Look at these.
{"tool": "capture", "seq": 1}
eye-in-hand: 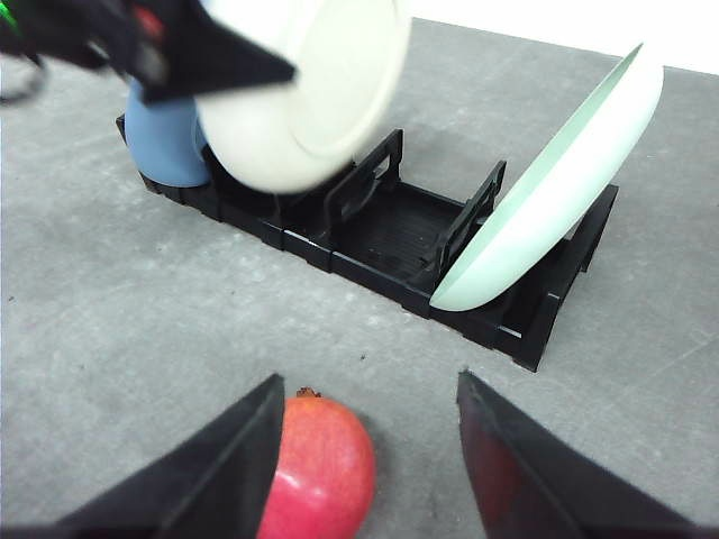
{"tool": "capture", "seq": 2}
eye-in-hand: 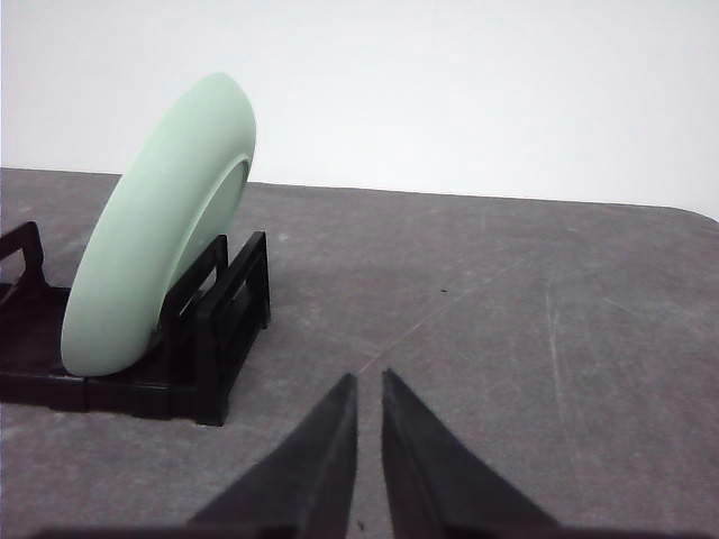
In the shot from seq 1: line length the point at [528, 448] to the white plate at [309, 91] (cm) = 25.0
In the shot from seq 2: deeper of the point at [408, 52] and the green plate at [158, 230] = point at [408, 52]
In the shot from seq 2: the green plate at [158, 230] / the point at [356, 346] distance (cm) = 18.9
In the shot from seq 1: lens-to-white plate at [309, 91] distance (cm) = 29.1
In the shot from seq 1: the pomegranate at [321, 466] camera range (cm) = 24.3
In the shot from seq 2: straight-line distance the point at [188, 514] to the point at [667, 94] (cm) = 71.4
